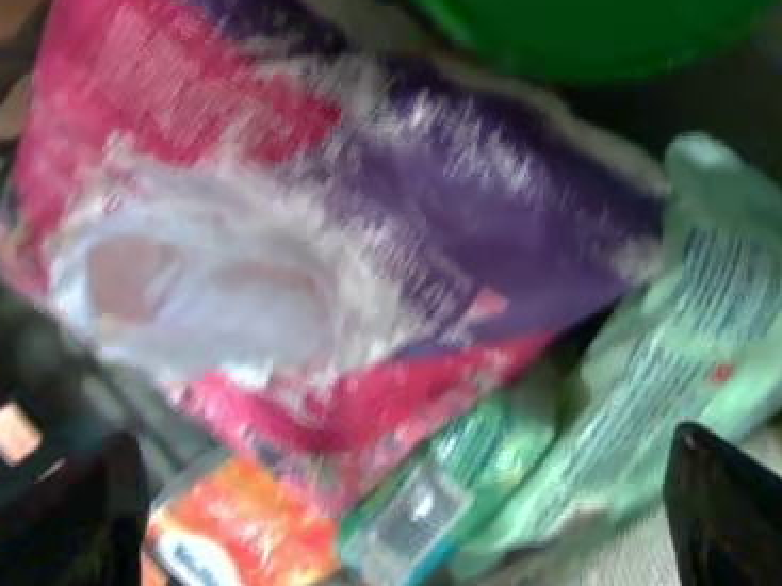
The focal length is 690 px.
Input: Which horizontal and vertical shift centers the end effector on the pink packet at 303,201?
Output: 0.8 in left and 0.7 in up
Input: How far to go forward till I'm level with the pink packet at 303,201?
Output: 1.9 in
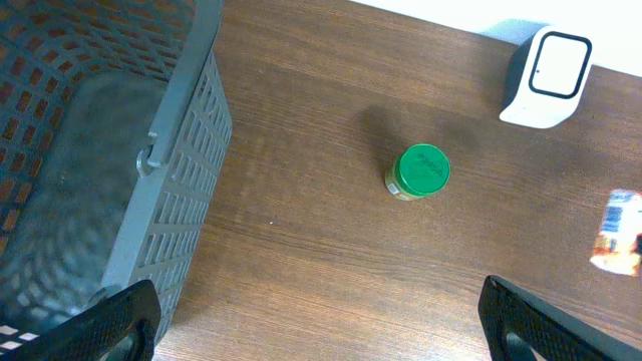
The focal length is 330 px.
Input: How far to go forward till I'm level with the pack at 621,233?
Output: 7.9 in
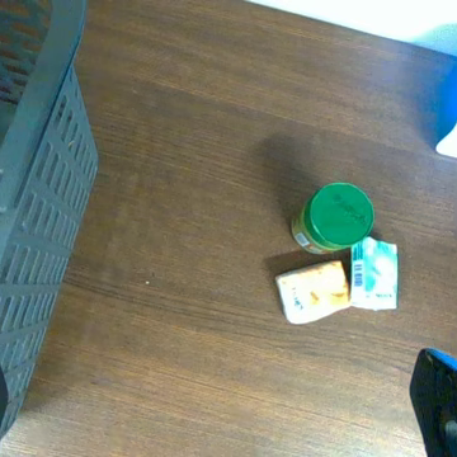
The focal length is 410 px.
Input: How far to go forward till I'm level with the green-lidded jar?
Output: 12.4 in
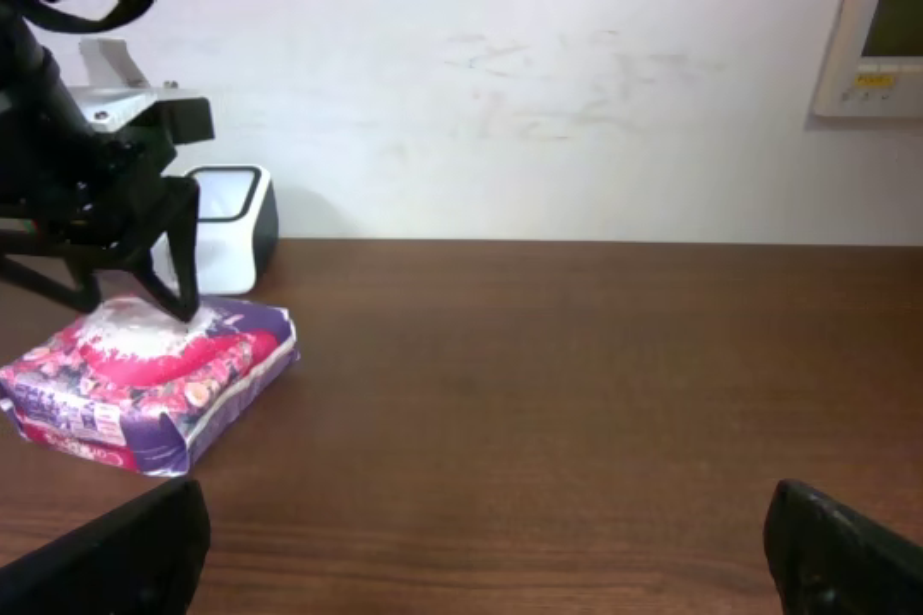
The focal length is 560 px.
Input: How far to go forward till I'm level with the pack?
Output: 7.3 in
